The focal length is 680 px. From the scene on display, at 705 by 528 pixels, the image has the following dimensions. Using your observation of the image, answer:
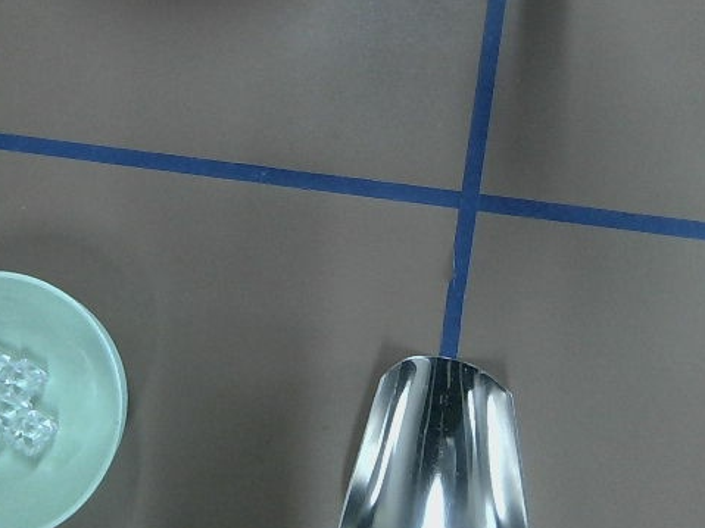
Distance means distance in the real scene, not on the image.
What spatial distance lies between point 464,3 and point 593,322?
196 mm

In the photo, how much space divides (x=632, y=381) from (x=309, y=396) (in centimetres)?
17.8

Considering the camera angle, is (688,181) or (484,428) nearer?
(484,428)

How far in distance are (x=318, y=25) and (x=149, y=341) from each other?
0.686 ft

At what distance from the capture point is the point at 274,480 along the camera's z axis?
1.255 feet

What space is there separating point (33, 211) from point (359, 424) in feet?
0.749

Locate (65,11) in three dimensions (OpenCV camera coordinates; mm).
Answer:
(-172, -152, 399)

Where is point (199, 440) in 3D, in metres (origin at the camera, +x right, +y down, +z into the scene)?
(-0.087, 0.101, 0.384)

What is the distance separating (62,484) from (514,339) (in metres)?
0.263

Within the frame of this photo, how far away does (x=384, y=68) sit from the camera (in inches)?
15.58

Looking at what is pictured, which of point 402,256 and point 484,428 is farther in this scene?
point 402,256

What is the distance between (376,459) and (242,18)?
263mm

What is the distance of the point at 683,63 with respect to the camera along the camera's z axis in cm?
39.5

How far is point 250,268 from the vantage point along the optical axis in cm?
39.0

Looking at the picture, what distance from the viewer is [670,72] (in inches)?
15.54

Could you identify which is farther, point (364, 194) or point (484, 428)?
point (364, 194)

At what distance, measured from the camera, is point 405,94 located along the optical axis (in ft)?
1.295

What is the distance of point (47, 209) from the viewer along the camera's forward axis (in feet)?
1.288

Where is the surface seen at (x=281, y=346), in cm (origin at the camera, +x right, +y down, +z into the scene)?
(-4.0, 4.7, 38.7)

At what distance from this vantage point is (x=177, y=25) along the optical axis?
0.398 metres

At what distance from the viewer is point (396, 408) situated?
1.203 ft
